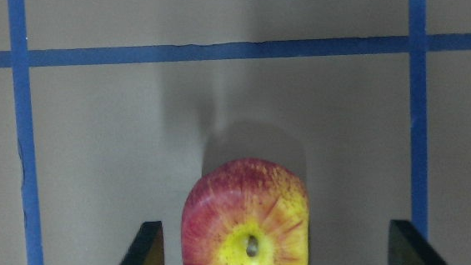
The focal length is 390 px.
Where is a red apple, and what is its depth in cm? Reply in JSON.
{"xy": [244, 221], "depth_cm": 17.9}
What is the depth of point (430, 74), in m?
0.231
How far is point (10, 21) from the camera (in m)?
0.230
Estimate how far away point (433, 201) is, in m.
0.236
